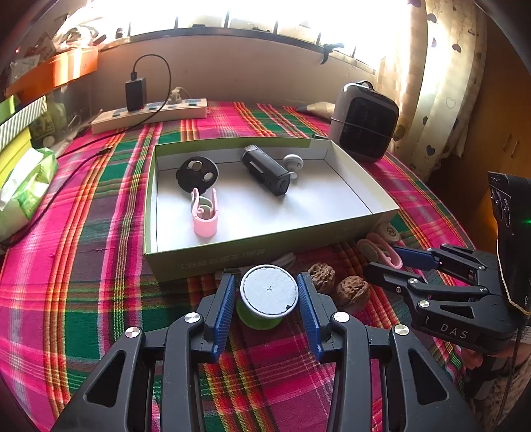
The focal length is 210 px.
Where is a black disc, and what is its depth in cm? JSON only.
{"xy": [197, 174], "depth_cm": 19.0}
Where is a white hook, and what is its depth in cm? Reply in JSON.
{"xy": [293, 163], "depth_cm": 23.7}
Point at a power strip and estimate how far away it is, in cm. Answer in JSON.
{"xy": [148, 111], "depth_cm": 30.0}
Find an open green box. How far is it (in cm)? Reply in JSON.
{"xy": [265, 256], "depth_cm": 15.1}
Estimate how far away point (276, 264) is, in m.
0.152
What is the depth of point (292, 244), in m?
0.152
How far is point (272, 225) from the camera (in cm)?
18.6
